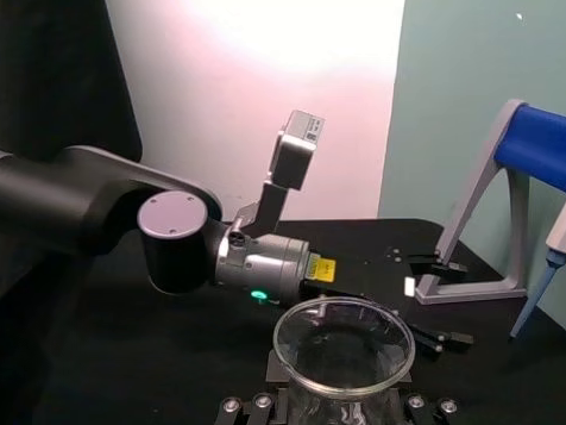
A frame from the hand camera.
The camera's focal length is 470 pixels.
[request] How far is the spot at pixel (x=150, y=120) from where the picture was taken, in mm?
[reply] 1048 millimetres
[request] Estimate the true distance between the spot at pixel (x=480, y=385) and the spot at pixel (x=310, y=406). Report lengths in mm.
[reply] 400 millimetres
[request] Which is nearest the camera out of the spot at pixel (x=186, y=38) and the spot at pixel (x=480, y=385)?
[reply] The spot at pixel (x=480, y=385)
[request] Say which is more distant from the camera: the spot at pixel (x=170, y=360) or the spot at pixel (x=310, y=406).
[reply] The spot at pixel (x=170, y=360)
